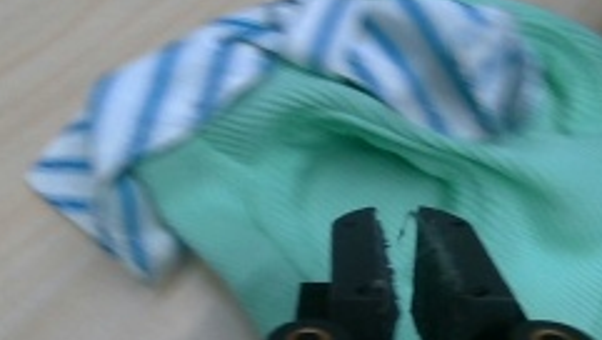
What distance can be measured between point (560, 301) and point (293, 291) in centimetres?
7.6

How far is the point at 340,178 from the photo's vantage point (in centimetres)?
16.6

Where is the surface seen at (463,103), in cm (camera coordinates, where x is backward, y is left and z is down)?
(-16.1, -4.9, -2.0)

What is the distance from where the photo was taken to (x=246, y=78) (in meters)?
0.163

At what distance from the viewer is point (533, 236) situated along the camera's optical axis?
0.514 feet

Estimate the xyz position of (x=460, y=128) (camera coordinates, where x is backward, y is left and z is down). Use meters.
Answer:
(-0.162, -0.048, -0.012)

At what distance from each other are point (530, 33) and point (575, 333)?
0.142 meters

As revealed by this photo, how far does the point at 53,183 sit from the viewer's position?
0.174 meters

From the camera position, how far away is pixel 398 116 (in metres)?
0.158

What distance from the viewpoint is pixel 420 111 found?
0.160 metres

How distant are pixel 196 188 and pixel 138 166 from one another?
17 mm

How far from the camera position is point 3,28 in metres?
0.208

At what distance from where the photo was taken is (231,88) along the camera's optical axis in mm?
162

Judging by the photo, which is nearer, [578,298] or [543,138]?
[578,298]

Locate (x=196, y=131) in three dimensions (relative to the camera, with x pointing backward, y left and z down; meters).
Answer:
(-0.160, 0.030, -0.011)

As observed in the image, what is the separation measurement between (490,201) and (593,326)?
0.148ft

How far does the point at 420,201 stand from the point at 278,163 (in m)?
0.044

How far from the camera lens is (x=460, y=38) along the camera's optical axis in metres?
0.157

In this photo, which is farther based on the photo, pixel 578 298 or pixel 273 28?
pixel 273 28

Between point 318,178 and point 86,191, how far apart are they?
2.81 inches

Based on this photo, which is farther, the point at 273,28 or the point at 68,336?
the point at 273,28
